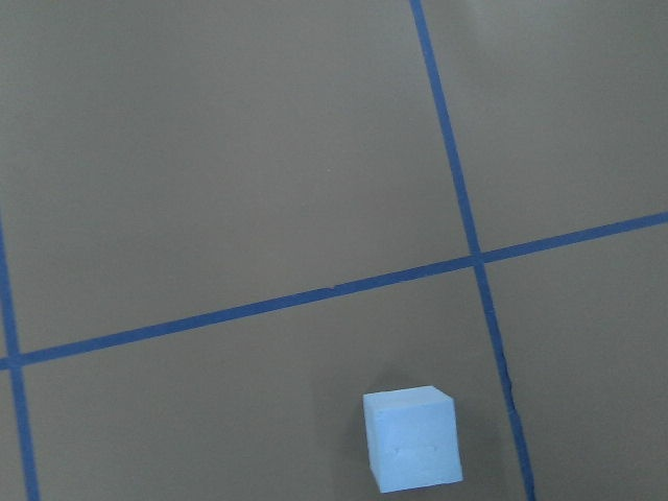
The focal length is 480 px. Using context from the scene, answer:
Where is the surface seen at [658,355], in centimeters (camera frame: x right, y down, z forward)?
(30.0, 9.5, 44.7)

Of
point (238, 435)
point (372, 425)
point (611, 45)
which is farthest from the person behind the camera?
point (611, 45)

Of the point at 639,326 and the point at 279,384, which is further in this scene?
the point at 639,326

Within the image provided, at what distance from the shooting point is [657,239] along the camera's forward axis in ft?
1.504

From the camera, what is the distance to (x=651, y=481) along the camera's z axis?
43.4 centimetres

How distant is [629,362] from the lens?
444mm

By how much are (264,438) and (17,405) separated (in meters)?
0.204

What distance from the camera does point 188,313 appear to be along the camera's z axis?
1.362 ft

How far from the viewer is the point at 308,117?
0.442 metres

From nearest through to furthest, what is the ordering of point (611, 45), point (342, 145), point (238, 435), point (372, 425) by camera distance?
point (372, 425) < point (238, 435) < point (342, 145) < point (611, 45)

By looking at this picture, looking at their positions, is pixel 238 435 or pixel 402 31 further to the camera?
pixel 402 31

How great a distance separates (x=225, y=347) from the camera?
415 millimetres

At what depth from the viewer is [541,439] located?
43.0cm

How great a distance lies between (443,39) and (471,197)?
0.508 ft

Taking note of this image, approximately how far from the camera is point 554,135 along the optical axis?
1.510 feet

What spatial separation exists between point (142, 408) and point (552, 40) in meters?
0.507

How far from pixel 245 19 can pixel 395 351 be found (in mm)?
332

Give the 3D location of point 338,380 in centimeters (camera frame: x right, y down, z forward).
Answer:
(0.4, 11.1, 42.1)

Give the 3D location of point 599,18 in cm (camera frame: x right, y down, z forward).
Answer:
(26.3, -23.2, 47.8)

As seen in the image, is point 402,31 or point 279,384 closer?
point 279,384

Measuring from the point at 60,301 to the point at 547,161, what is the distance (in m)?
0.453

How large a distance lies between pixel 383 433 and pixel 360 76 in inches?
12.26

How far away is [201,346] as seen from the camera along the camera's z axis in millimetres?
413
